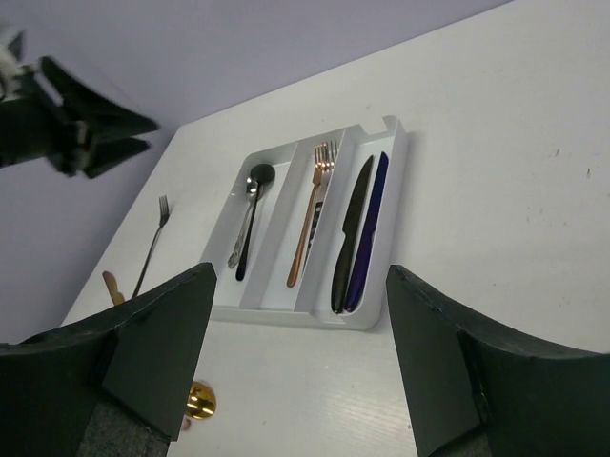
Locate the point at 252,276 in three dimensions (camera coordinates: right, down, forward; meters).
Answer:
(-0.074, 0.061, 0.450)

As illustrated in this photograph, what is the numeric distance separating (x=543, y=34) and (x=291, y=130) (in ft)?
1.247

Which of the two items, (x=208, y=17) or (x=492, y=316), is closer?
(x=492, y=316)

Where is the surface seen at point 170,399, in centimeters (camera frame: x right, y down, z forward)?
(-4.1, 5.0, 10.7)

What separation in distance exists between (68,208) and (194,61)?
1.335 feet

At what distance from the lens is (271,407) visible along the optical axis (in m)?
0.367

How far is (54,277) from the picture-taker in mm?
746

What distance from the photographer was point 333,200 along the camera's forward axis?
461 mm

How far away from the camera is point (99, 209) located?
2.731 feet

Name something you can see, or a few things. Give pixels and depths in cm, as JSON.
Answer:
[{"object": "dark fork", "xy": [152, 243], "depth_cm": 68.6}, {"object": "tray", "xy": [286, 316], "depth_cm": 39.1}]

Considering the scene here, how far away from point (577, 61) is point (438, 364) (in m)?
0.458

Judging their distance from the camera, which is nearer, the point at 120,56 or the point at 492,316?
the point at 492,316

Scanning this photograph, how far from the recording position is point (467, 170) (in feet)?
1.307

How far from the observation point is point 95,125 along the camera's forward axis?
1.202 ft

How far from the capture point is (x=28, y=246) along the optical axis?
0.716 m

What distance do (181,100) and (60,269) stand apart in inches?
17.96

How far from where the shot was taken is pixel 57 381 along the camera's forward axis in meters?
0.060

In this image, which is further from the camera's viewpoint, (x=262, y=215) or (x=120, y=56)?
(x=120, y=56)
